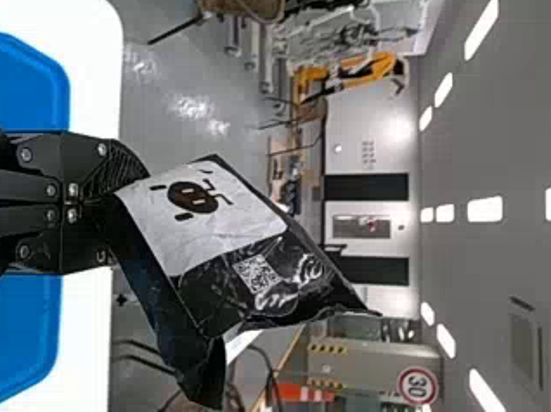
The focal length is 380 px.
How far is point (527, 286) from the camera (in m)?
3.524
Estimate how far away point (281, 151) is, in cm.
475.3
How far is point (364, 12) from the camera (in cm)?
377.2
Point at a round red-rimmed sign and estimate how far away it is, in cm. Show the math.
Pixel: (416, 381)
Edge pixels: (397, 386), (437, 386)
Span in the image = 437 - 397 = 40 px
True span ~ 45.0 cm
Depth = focal length * true span / span in the image = 380 * 45.0 / 40 = 427.5 cm
